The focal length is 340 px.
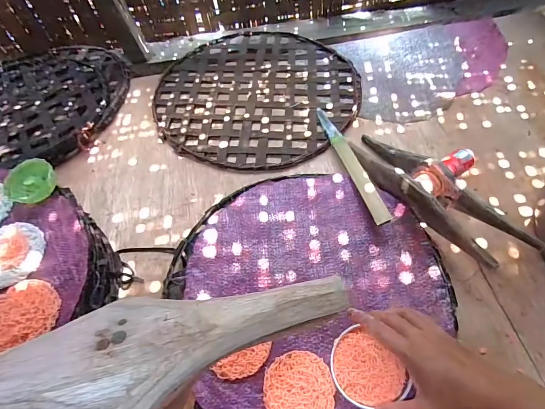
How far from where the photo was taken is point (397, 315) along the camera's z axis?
364 millimetres

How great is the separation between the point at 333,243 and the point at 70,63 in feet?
2.292

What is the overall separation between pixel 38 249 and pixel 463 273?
1.749 ft

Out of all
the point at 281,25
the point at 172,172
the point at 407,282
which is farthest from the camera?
the point at 281,25

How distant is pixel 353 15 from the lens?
82.2 cm

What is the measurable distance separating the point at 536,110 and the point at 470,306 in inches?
16.21

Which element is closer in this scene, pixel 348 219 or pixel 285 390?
pixel 285 390

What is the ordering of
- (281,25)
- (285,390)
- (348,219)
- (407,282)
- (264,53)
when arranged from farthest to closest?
1. (281,25)
2. (264,53)
3. (348,219)
4. (407,282)
5. (285,390)

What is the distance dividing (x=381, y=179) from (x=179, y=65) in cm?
49.9

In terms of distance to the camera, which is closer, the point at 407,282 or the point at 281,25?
the point at 407,282

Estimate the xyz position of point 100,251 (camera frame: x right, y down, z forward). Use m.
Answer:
(-0.220, 0.061, 0.451)

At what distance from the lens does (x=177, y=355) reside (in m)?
0.193

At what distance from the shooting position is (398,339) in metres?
0.333

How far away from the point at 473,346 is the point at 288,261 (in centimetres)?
24.4

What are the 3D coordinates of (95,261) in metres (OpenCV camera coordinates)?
(-0.218, 0.071, 0.437)

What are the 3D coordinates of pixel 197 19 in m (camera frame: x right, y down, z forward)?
(-0.176, -0.439, 0.819)

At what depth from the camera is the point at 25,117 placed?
0.668 m

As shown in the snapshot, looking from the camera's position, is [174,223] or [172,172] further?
[172,172]

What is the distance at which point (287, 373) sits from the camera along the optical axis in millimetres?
375

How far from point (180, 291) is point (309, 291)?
0.895 feet

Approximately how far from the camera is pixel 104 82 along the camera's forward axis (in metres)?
0.709

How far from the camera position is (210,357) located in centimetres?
19.7

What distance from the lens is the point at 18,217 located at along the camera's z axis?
455 mm
